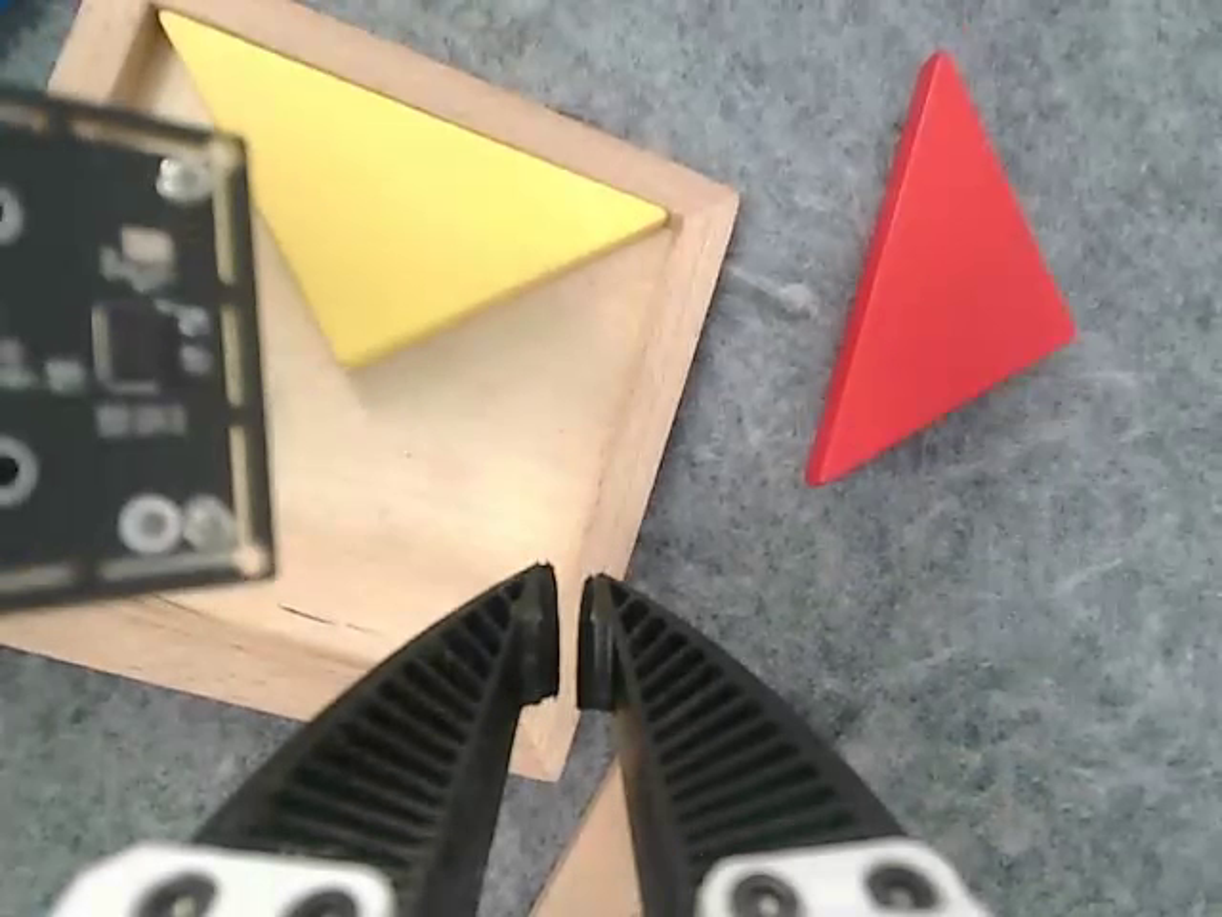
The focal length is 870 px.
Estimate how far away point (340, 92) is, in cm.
16.3
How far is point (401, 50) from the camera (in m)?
0.166
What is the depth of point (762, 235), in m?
0.184
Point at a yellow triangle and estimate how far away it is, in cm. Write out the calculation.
Pixel: (401, 201)
Edge pixels: (327, 337), (416, 112)
Apparent size = √((416 - 327)² + (337 - 112)²) = 242 px
True size ≈ 4.6 cm
Distance from the camera = focal length · true size / apparent size = 870 · 4.6 / 242 = 16.5 cm
